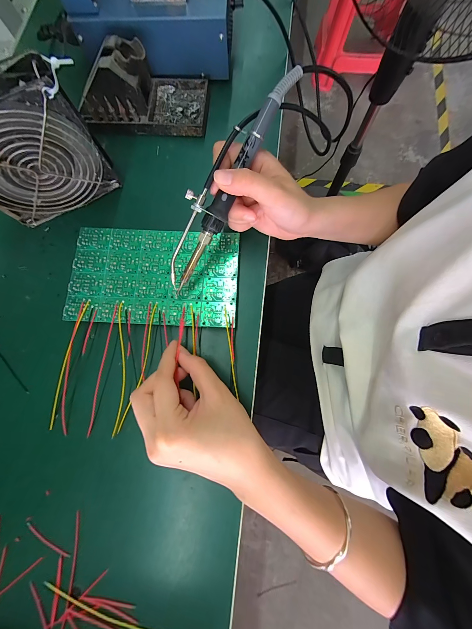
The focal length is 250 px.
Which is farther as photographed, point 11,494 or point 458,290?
point 11,494

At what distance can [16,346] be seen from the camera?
0.863 ft

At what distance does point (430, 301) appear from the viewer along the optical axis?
0.217 m

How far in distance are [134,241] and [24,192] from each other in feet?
0.378

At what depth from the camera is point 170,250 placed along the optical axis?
0.860 ft

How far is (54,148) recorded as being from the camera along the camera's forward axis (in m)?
0.216

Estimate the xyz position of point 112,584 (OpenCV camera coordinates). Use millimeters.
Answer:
(-105, 226, 232)

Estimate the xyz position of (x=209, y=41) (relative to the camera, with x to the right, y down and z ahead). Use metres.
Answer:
(-0.032, -0.322, 0.266)

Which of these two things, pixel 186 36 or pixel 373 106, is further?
pixel 373 106

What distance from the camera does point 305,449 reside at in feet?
1.208

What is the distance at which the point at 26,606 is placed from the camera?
0.228 m

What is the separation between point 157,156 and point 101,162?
0.248ft

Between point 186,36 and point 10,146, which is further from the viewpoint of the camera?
point 186,36

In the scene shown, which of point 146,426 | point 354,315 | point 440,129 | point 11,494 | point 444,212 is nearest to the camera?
point 146,426

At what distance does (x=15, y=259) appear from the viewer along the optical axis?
10.96 inches

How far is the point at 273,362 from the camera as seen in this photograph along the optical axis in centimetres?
40.0

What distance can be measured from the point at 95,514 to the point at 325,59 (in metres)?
1.900

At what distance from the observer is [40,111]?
18.7 centimetres

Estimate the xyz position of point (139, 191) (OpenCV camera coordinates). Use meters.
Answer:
(-0.121, -0.156, 0.298)

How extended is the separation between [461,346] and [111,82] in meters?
0.414

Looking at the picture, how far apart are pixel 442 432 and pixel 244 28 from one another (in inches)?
20.22

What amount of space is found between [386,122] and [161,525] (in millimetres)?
1709

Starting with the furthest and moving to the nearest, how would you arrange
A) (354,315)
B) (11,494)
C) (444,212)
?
(354,315) → (11,494) → (444,212)
